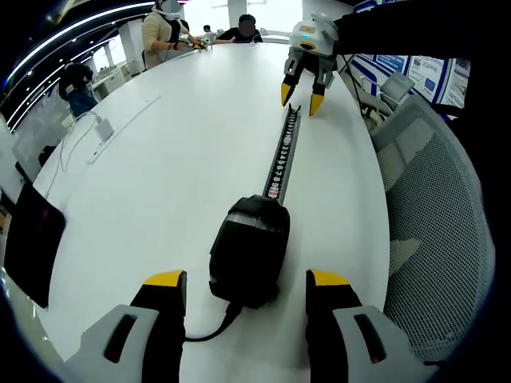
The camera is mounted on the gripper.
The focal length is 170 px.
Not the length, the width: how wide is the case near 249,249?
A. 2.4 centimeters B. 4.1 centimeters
B
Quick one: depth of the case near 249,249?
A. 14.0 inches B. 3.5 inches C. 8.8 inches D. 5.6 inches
B
